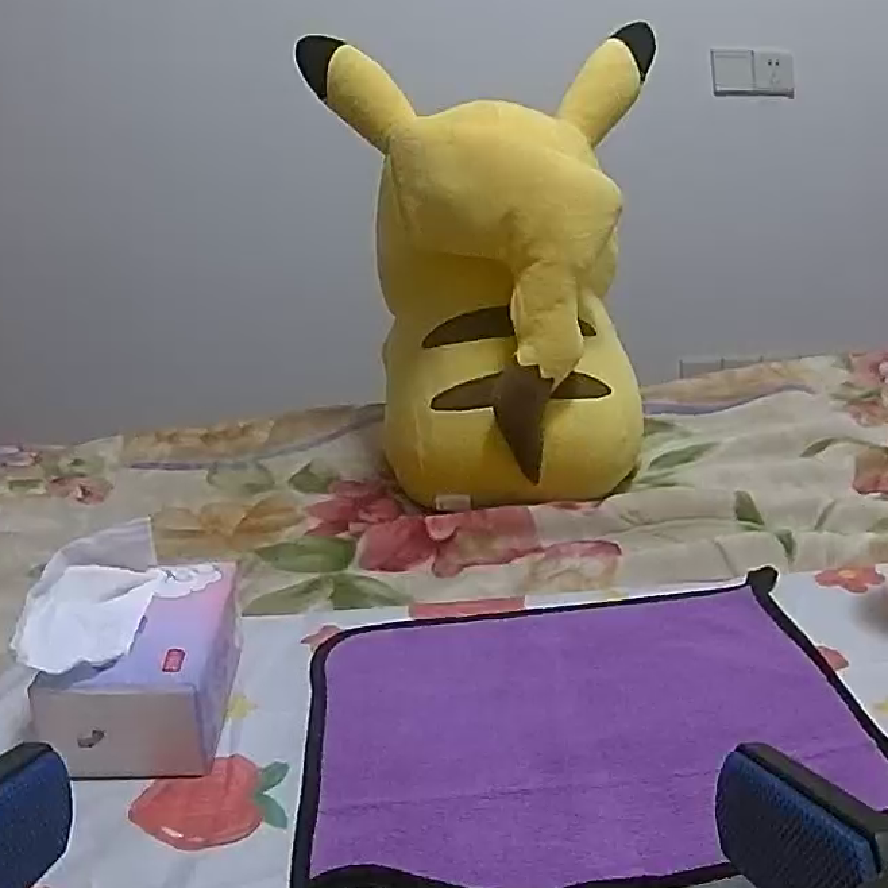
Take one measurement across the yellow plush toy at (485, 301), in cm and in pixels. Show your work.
Physical size: about 34.8 cm
Endpoints: (477, 101), (494, 502)
Apparent size = sqrt((494 - 477)^2 + (502 - 101)^2) = 401 px
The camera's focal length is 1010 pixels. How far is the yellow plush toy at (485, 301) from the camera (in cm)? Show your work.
Distance = focal length * physical size / apparent size = 1010 * 34.8 / 401 = 87.7 cm
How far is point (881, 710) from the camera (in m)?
0.49
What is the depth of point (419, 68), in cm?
166.9
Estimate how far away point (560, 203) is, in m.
0.77
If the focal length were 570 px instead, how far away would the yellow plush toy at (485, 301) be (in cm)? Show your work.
Distance = focal length * physical size / apparent size = 570 * 34.8 / 401 = 49.5 cm
